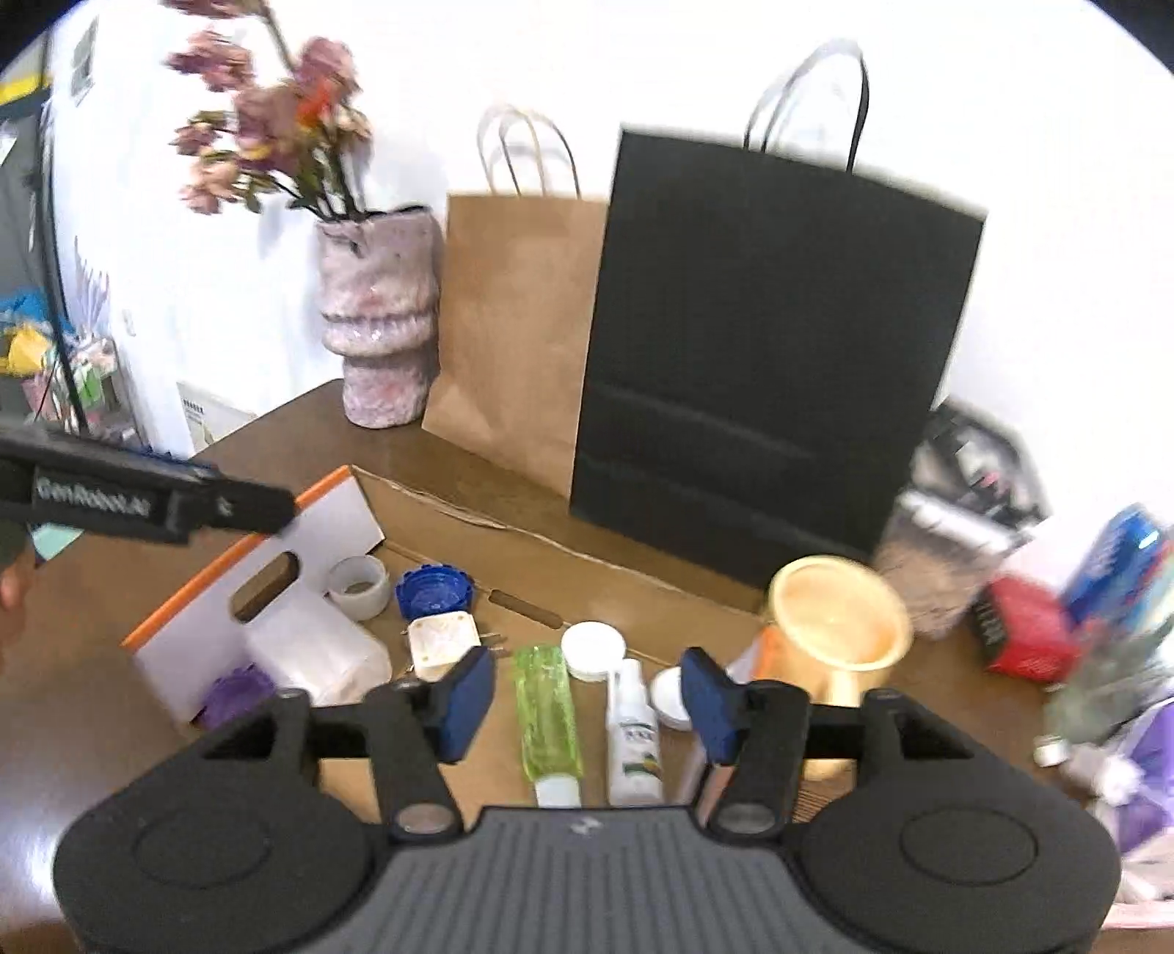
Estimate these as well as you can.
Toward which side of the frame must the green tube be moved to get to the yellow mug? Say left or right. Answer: Right
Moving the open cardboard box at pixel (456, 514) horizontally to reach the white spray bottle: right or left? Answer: Right
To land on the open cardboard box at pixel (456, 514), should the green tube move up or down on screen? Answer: Up
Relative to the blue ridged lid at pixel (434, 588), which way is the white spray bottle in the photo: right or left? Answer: Right
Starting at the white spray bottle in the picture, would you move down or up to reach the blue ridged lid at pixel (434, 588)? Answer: Up
